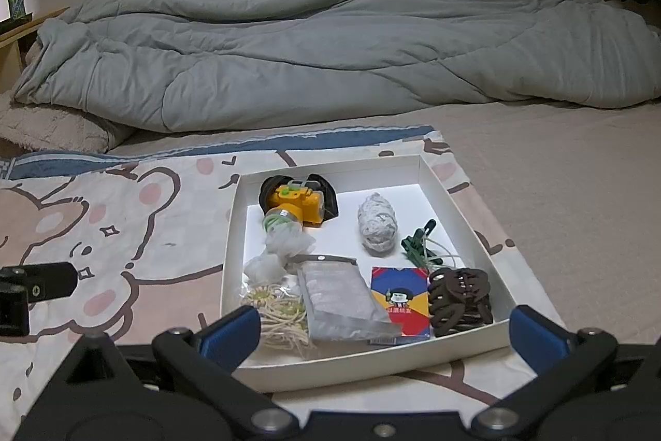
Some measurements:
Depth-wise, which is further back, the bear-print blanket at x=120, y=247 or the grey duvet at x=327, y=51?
grey duvet
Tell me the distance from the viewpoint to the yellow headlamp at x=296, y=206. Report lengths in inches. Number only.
19
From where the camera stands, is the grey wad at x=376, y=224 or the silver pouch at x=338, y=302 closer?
silver pouch
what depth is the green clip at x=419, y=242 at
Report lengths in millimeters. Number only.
453
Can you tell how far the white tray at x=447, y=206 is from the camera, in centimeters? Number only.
50
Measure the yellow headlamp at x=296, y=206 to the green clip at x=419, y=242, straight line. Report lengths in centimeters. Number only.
16
